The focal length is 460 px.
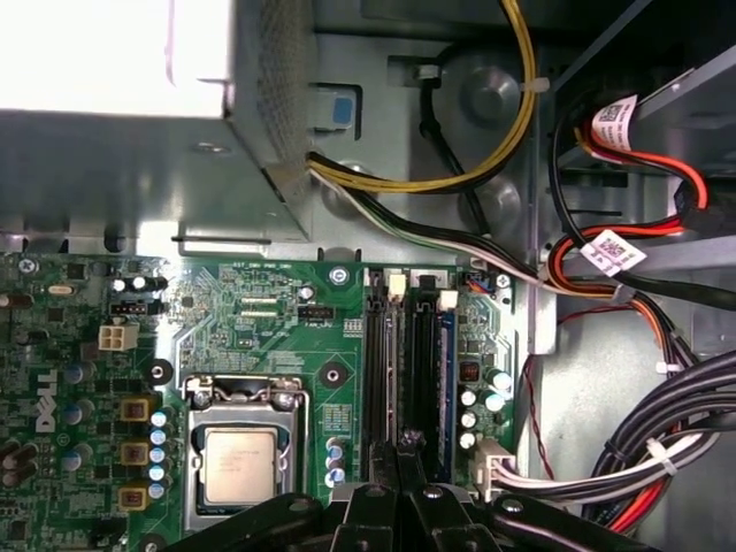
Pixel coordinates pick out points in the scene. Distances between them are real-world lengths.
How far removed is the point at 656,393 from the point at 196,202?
0.164m

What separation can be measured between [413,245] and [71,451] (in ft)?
0.565

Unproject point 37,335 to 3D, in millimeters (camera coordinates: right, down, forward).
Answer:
(-141, 23, 191)

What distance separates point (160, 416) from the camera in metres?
0.188

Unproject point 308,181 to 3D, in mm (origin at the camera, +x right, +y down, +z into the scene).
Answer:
(-25, -42, 189)

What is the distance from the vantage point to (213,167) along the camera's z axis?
0.084m

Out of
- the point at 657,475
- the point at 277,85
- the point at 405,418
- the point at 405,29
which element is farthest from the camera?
the point at 405,29

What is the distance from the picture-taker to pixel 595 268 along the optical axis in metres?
0.169

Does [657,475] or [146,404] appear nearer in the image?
[657,475]

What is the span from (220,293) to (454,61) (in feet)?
0.504

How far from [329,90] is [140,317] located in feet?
0.439

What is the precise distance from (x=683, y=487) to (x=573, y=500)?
0.371 feet

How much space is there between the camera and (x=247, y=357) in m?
0.197

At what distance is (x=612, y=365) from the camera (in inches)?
8.75

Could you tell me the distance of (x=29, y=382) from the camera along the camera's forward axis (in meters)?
0.192

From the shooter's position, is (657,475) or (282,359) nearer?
(657,475)

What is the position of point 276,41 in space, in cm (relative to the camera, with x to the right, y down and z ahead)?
(-2.0, -5.1, 9.6)

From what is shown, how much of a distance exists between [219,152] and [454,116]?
16.7 centimetres

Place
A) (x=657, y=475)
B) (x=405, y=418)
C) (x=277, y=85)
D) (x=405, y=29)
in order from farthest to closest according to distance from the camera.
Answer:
(x=405, y=29) → (x=405, y=418) → (x=657, y=475) → (x=277, y=85)

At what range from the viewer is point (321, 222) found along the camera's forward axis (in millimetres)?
210

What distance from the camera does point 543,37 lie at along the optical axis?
206mm

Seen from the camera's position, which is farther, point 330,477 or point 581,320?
point 581,320

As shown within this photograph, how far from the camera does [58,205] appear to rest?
12.7 centimetres
